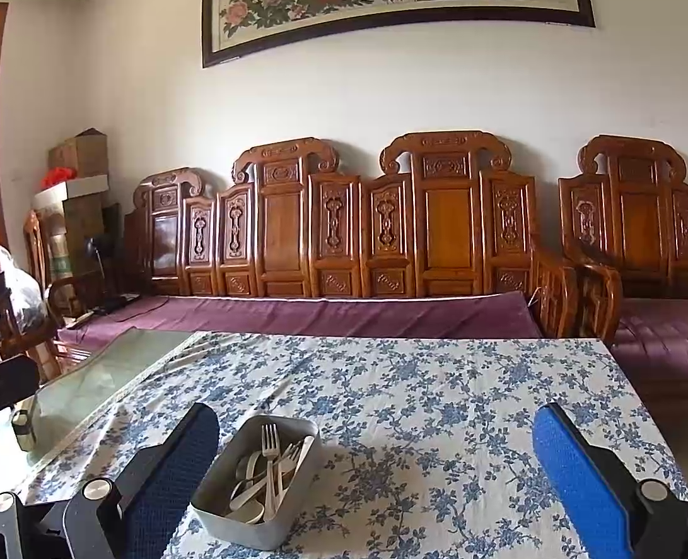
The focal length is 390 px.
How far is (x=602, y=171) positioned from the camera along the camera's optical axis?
1253mm

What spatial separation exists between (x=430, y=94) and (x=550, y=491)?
1.461m

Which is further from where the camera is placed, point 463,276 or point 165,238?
point 165,238

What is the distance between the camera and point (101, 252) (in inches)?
68.72

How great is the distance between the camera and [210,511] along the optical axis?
43.0 centimetres

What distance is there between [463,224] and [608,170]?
65.0 centimetres

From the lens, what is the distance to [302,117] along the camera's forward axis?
1613mm

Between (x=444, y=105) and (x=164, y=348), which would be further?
(x=444, y=105)

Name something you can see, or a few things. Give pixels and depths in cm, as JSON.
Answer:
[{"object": "grey metal tin", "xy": [246, 528], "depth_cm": 36.0}]

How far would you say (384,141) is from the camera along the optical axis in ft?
5.046

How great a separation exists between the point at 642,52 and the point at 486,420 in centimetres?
165.9

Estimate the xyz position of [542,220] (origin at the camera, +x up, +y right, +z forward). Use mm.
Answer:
(248, 797, 1415)

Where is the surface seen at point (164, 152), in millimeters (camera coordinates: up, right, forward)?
(688, -976, 1871)

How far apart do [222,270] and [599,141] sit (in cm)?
174.5

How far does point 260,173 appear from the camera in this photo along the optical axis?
1.693 metres

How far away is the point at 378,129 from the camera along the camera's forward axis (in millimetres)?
1532

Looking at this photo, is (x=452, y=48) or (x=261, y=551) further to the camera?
(x=452, y=48)

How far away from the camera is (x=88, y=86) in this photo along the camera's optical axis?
194.4 cm
